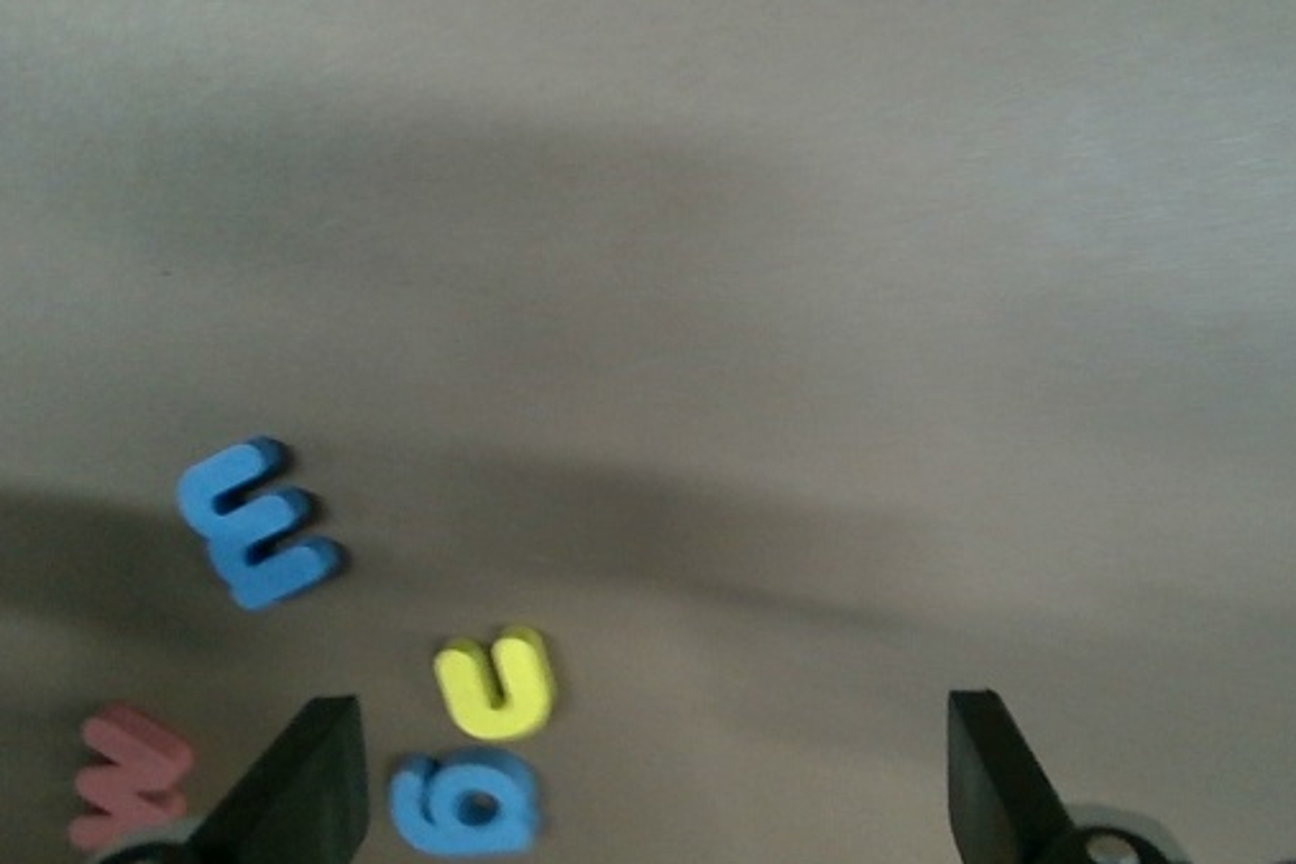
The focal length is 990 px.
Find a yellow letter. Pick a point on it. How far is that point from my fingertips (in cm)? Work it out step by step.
Where the fingertips would meet: pixel (658, 706), depth: about 16.4 cm
Yellow letter: pixel (502, 683), depth: about 24.0 cm
Ahead = object depth - fingertip depth = 24.0 - 16.4 = 7.6 cm
Right of the fingertips: about -4.3 cm
Down from the fingertips: about 2.2 cm
Distance = sqrt(ahead^2 + right^2 + down^2) = sqrt(7.6^2 + (-4.3)^2 + 2.2^2) = 9.0 cm
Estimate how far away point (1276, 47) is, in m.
0.208
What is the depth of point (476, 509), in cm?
23.3
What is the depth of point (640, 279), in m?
0.222
